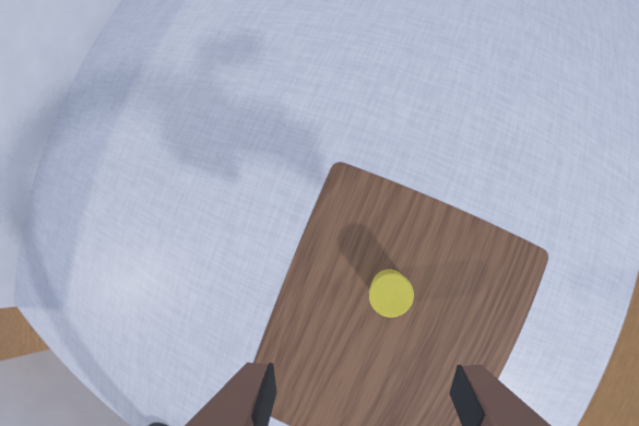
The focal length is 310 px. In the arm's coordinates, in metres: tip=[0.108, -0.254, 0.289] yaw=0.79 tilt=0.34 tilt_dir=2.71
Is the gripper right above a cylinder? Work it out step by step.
Cylinder: pixel (391, 293)
Going straight down, the gripper lands at: (375, 304)
Error right in the image ≈ 0.012 m
Error up in the image ≈ 0.020 m
Image right, in the arm's axes = (cos(yaw), sin(yaw)) = (cos(0.79), sin(0.79)) = (0.704, 0.710)
Image up, in the arm's axes = (-sin(yaw), cos(yaw)) = (-0.710, 0.704)
Move = error right × image right + error up × image up = 0.012 × (0.704, 0.710) + 0.020 × (-0.710, 0.704) = (-0.006, 0.023) m
Target = tip + move = (0.108, -0.254) + (-0.006, 0.023) = (0.102, -0.231) m
Distance to move = √((-0.006)² + 0.023²) = 0.024 m
Lined up (within 0.02 m)? 0.024 ≥ 0.02, so no
